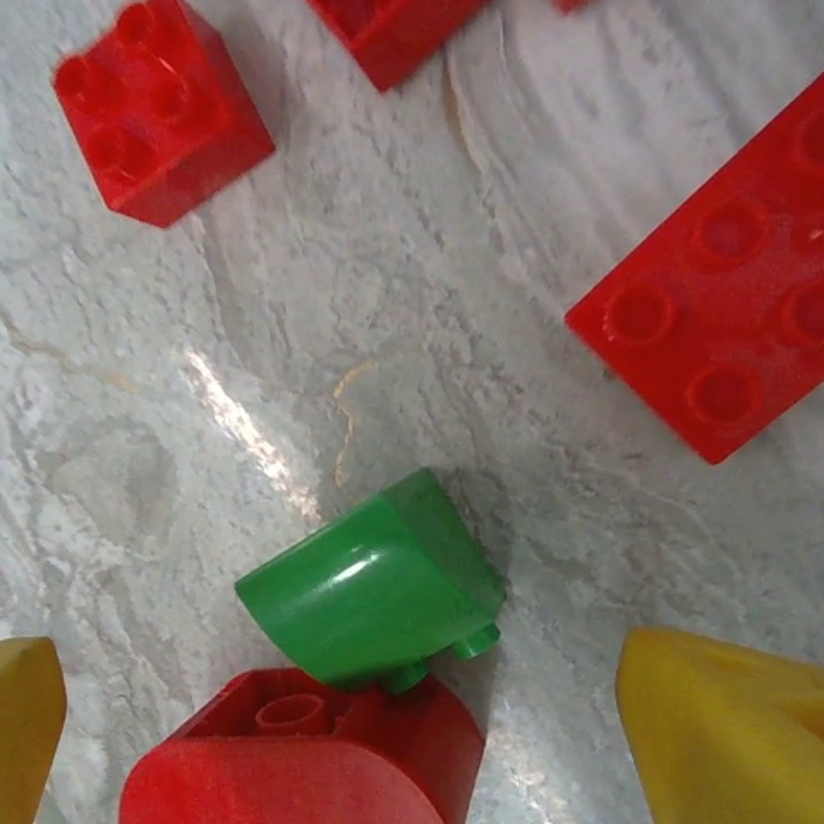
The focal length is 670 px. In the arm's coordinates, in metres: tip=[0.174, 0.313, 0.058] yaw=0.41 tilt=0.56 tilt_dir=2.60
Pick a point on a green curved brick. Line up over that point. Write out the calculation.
Green curved brick: at (375, 586)
Where the gripper would land: (379, 626)
Gap right in the image: about 0.000 m
Gap up in the image: about 0.007 m
Image right, in the arm's axes = (cos(yaw), sin(yaw)) = (cos(0.41), sin(0.41)) = (0.917, 0.399)
Image up, in the arm's axes = (-sin(yaw), cos(yaw)) = (-0.399, 0.917)
Move = gap right * image right + gap up * image up = 0.000 * (0.917, 0.399) + 0.007 * (-0.399, 0.917) = (-0.003, 0.006) m
Goal = tip + move = (0.174, 0.313) + (-0.003, 0.006) = (0.171, 0.319) m
Length of the move = sqrt((-0.003)^2 + 0.006^2) = 0.007 m
Lined up before the move (within 0.02 m)? 0.007 < 0.02, so yes
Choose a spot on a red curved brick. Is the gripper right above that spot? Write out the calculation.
Red curved brick: at (306, 763)
Where the gripper would land: (379, 626)
Gap right in the image: about -0.010 m
Gap up in the image: about -0.021 m
Image right, in the arm's axes = (cos(yaw), sin(yaw)) = (cos(0.41), sin(0.41)) = (0.917, 0.399)
Image up, in the arm's axes = (-sin(yaw), cos(yaw)) = (-0.399, 0.917)
Move = gap right * image right + gap up * image up = -0.010 * (0.917, 0.399) + (-0.021) * (-0.399, 0.917) = (-0.001, -0.023) m
Goal = tip + move = (0.174, 0.313) + (-0.001, -0.023) = (0.173, 0.290) m
Length of the move = sqrt((-0.001)^2 + (-0.023)^2) = 0.023 m
Lined up (within 0.02 m)? 0.023 >= 0.02, so no
